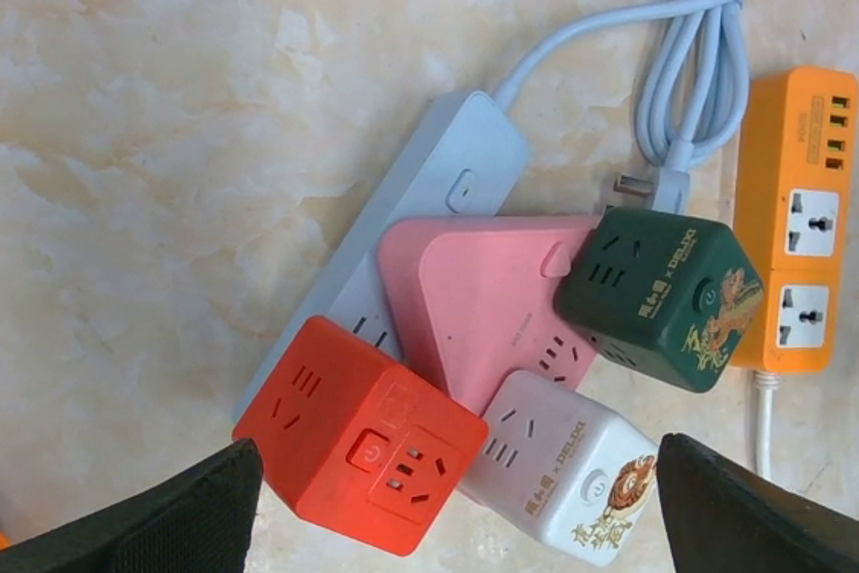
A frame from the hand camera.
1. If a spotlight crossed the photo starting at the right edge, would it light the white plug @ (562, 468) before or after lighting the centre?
Before
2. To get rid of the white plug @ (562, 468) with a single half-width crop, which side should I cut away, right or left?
Right
